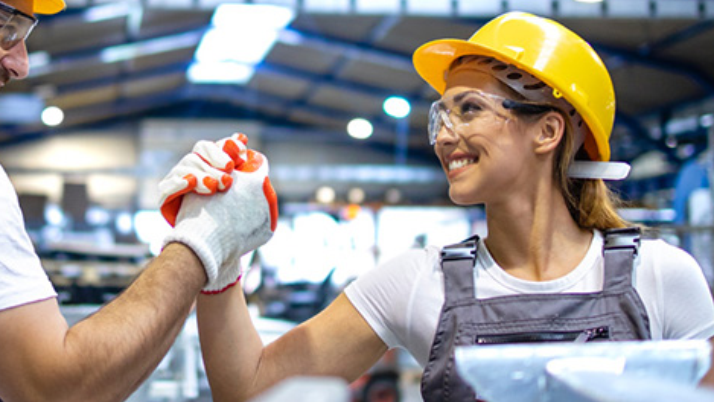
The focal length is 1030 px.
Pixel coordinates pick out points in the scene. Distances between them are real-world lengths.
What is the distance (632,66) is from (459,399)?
57.2 ft

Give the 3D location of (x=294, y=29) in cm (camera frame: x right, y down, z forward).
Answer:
(-120, -326, 1952)

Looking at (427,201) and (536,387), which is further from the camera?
(427,201)

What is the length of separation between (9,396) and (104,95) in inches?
971

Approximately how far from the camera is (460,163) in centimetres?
260

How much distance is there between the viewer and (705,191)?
439 inches

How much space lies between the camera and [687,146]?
72.4 ft

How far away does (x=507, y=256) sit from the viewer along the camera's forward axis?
2.58 meters

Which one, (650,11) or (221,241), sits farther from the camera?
(650,11)

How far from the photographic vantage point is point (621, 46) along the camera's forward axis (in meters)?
17.7

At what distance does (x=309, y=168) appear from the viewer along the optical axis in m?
28.6

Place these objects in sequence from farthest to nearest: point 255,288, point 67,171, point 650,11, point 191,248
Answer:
point 67,171, point 255,288, point 650,11, point 191,248

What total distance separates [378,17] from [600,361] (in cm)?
1735

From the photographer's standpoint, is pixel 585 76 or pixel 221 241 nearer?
pixel 221 241

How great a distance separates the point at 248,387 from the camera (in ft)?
7.98

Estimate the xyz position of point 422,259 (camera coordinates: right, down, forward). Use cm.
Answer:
(15, 14, 253)

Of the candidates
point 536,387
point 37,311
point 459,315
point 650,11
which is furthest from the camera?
point 650,11

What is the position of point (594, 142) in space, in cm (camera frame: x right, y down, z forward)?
(60, -15, 273)

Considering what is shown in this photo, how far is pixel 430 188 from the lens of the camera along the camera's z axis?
30070 millimetres

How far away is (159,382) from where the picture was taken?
526 cm

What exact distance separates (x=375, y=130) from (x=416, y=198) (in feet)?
8.23

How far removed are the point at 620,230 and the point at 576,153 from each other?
0.98 feet

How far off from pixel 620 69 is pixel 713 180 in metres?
9.21
